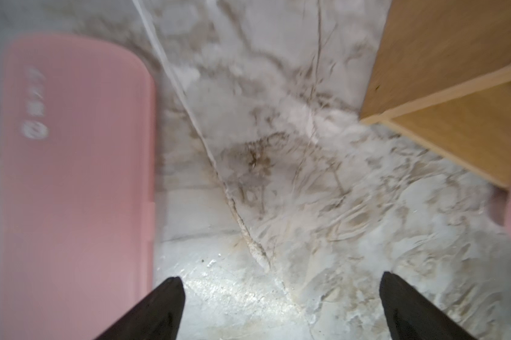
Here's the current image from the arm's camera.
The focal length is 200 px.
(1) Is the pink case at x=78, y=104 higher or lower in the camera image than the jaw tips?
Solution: higher
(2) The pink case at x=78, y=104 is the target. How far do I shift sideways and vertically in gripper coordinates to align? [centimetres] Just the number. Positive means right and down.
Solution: -13.6, -6.3
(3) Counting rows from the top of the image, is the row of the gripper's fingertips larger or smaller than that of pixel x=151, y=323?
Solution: smaller
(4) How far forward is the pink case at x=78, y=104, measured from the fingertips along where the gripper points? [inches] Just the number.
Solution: 3.1
